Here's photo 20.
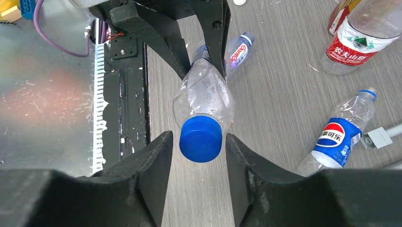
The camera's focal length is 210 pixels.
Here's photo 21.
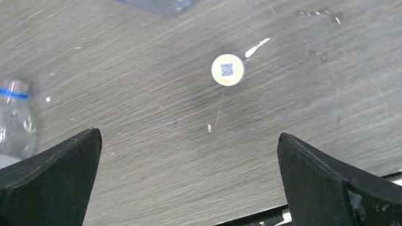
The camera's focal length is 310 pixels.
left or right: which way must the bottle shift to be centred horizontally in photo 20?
Left
